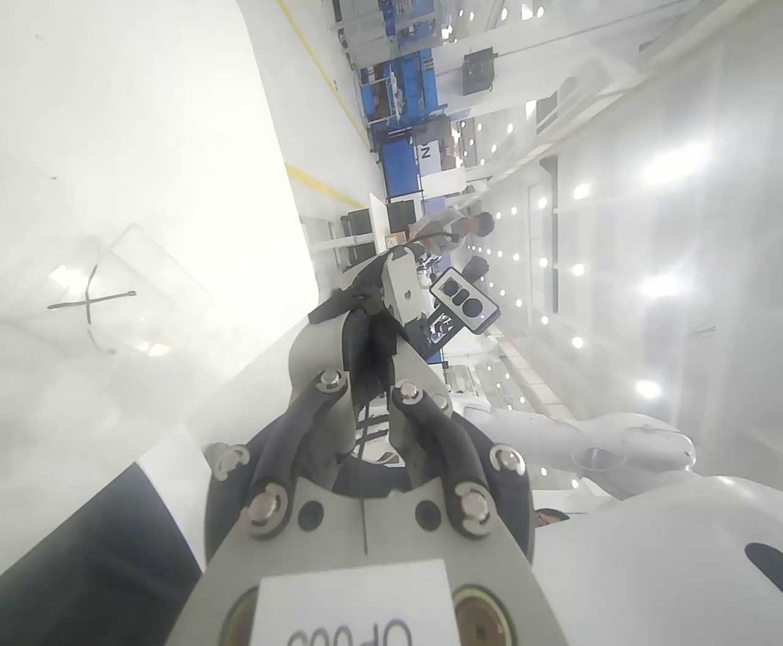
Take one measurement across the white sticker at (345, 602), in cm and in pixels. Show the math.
Actual size ≈ 3.5 cm
Endpoints: (257, 602), (452, 602)
Apparent size = 452 − 257 = 195 px
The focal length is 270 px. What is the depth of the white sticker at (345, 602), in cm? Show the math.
Depth = focal length × actual size ÷ apparent size = 270 × 3.5 ÷ 195 = 4.8 cm
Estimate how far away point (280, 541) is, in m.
0.06
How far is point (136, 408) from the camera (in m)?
0.25
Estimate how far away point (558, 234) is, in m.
5.34
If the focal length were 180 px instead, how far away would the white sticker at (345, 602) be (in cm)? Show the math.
Depth = focal length × actual size ÷ apparent size = 180 × 3.5 ÷ 195 = 3.2 cm
